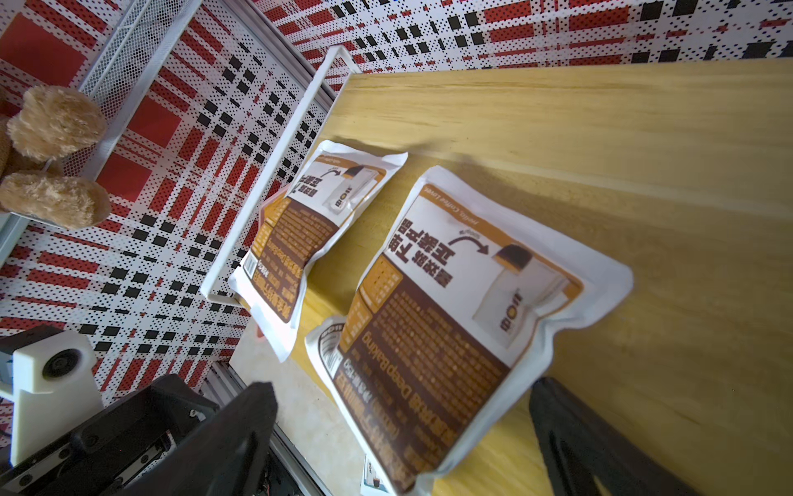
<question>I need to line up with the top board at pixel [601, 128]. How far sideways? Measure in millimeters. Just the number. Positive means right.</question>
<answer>87</answer>
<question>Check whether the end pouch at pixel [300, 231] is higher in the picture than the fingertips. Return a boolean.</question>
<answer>True</answer>
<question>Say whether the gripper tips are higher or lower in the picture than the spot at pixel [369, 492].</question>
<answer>Higher</answer>
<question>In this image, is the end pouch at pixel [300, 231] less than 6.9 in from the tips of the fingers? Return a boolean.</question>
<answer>True</answer>
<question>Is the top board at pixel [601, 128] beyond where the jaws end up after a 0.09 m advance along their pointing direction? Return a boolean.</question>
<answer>False</answer>
